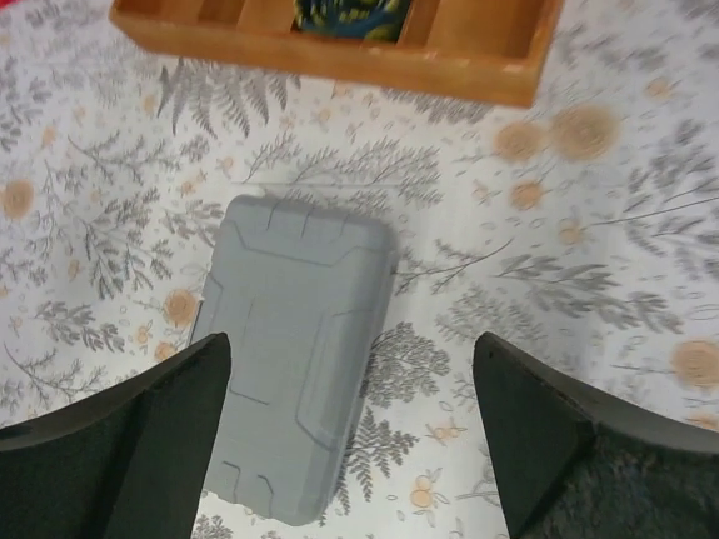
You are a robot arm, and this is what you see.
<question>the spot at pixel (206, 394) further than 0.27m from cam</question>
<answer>no</answer>
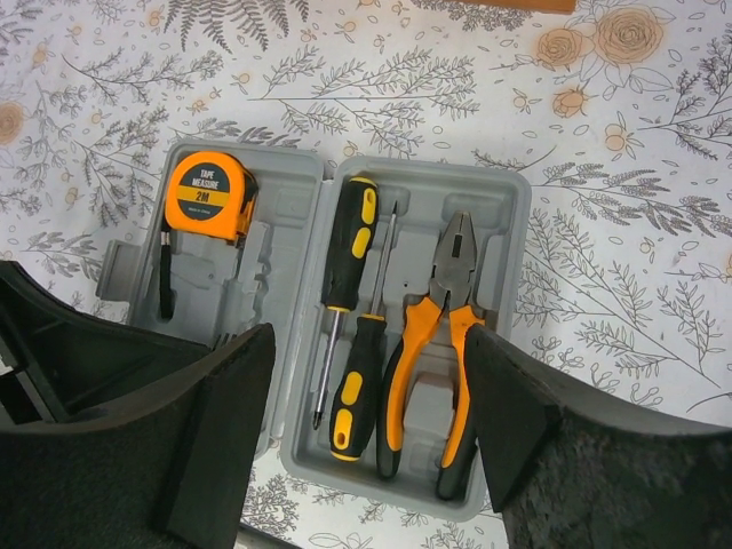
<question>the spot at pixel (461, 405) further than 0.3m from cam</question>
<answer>no</answer>
